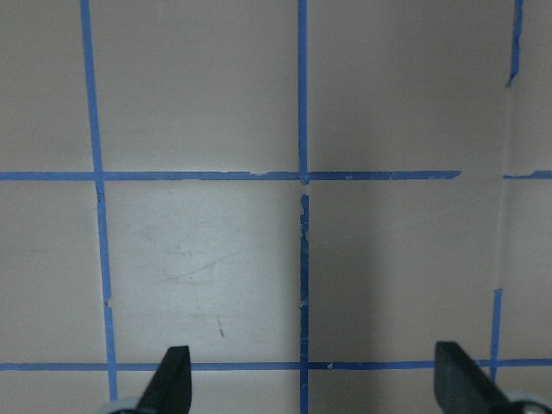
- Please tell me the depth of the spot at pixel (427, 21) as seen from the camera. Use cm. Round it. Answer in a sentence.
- The depth is 45 cm.
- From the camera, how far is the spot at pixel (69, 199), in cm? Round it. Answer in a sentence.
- The spot at pixel (69, 199) sits about 47 cm away.
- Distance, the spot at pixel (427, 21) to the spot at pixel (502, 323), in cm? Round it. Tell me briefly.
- Best guess: 38 cm.
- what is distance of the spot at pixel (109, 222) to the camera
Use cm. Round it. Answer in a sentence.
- I'd estimate 48 cm.
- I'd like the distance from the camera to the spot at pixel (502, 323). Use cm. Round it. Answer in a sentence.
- That's 50 cm.
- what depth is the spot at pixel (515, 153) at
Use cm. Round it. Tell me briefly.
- 47 cm.
